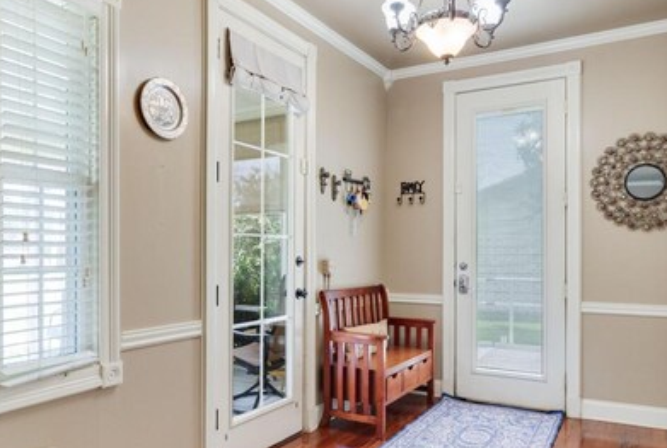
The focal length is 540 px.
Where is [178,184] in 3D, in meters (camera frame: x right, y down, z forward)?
(-0.72, -0.18, 2.52)

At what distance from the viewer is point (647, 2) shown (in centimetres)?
326

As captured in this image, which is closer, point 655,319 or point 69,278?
point 69,278

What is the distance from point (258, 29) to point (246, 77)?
1.14ft

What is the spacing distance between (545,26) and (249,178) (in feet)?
7.20

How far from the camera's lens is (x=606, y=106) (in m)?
3.70

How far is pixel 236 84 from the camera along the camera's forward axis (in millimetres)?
2871

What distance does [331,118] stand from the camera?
12.4ft

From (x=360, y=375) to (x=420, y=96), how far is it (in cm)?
229

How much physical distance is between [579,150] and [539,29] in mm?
852

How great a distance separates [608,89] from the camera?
371 centimetres

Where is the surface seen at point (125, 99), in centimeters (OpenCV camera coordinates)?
(-87, -52, 231)

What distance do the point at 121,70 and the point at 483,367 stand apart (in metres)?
3.15

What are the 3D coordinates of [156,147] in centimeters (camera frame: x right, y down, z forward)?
(-78, -33, 242)

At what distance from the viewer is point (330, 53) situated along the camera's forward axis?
379cm

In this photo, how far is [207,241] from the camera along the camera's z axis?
263 centimetres

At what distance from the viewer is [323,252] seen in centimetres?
362

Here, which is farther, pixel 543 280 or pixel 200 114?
pixel 543 280

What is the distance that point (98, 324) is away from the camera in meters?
2.14

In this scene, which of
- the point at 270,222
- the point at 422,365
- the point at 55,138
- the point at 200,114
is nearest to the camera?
the point at 55,138

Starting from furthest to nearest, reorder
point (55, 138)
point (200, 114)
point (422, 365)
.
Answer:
1. point (422, 365)
2. point (200, 114)
3. point (55, 138)

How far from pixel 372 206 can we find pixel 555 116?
1469mm

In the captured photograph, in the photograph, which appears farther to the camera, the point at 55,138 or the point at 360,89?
the point at 360,89
